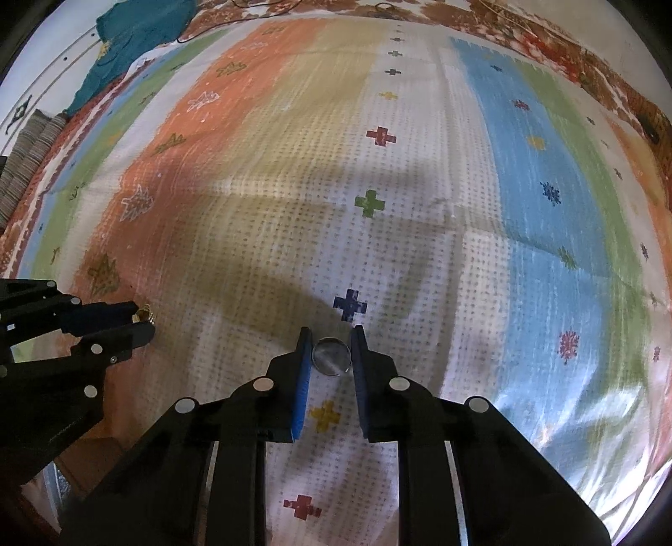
The direct distance between the spot at pixel (x=218, y=195) and the striped cloth @ (x=420, y=234) works out to 128 millimeters.
Between the spot at pixel (x=302, y=200) and the spot at pixel (x=273, y=339), the one that comes first in depth is the spot at pixel (x=273, y=339).
Straight-line distance, the spot at pixel (x=273, y=339) to the spot at pixel (x=300, y=145): 126 millimeters.
The striped cloth @ (x=420, y=234) has a depth from the camera of 132 millimeters.
From the camera's viewpoint, the farther of the spot at pixel (x=318, y=64) and the spot at pixel (x=507, y=119) is the spot at pixel (x=318, y=64).
Depth-wise, of the spot at pixel (x=384, y=245) and the spot at pixel (x=218, y=195), the nearer is the spot at pixel (x=384, y=245).
From the spot at pixel (x=302, y=200) to the spot at pixel (x=384, y=245) it is 54 millimeters.
distance from the spot at pixel (x=318, y=64) to the spot at pixel (x=507, y=119) is roughly 196 millimeters
